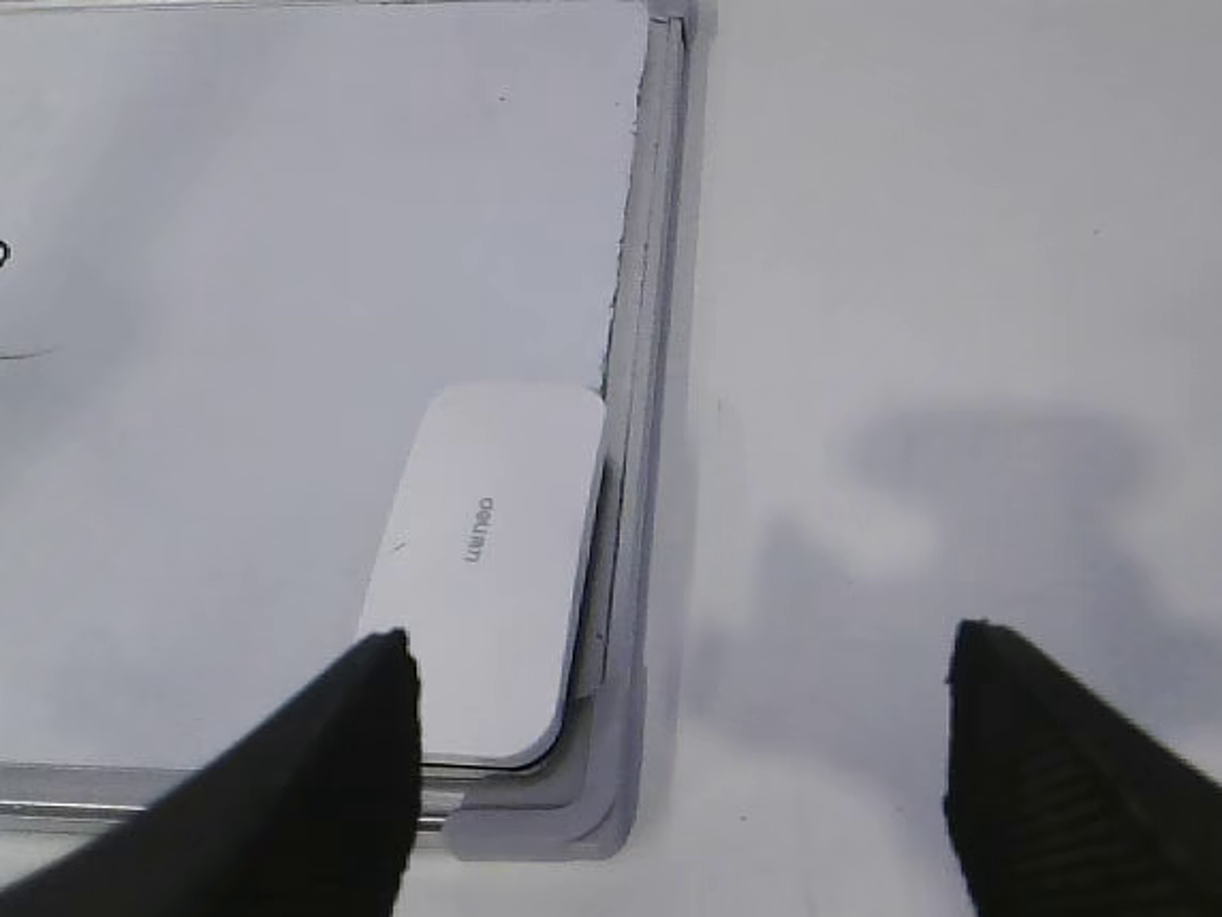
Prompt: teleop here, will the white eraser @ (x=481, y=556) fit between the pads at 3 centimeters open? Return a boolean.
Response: false

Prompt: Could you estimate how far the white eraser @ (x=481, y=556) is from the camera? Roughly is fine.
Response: Its depth is about 0.32 meters.

